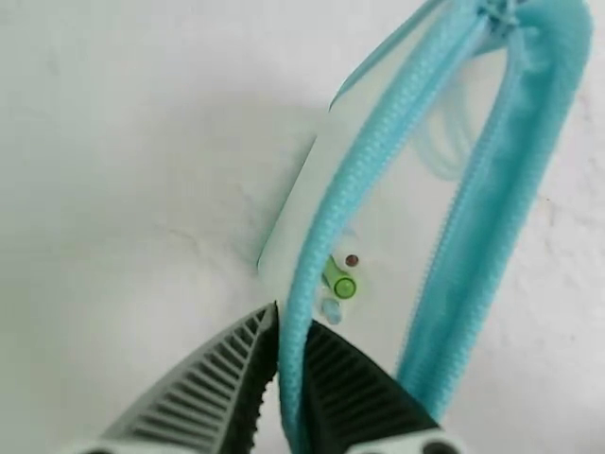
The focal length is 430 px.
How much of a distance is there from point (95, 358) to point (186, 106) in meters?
0.19

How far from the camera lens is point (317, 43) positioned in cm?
31.5

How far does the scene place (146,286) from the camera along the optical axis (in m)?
0.30

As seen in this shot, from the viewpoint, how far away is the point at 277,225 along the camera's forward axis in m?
0.30

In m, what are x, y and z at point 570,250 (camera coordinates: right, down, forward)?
(0.179, 0.015, 0.286)

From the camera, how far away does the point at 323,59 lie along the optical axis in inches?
12.32

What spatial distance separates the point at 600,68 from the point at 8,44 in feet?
1.47

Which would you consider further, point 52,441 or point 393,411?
point 52,441

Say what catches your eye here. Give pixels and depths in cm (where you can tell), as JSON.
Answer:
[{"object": "clear soft plastic pouch", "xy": [294, 213]}, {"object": "matte white tabletop", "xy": [114, 142], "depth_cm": 32.0}, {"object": "light-blue woven zipper band", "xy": [378, 142]}]

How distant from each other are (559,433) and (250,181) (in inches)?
10.46

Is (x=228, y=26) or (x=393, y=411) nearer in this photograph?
(x=393, y=411)

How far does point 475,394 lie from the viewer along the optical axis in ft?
0.93

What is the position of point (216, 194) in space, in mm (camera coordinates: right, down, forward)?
(-62, -24, 309)

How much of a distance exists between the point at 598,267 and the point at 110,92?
1.207ft

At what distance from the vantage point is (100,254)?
30.9cm

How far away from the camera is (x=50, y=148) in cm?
32.3

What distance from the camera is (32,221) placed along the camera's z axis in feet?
1.04
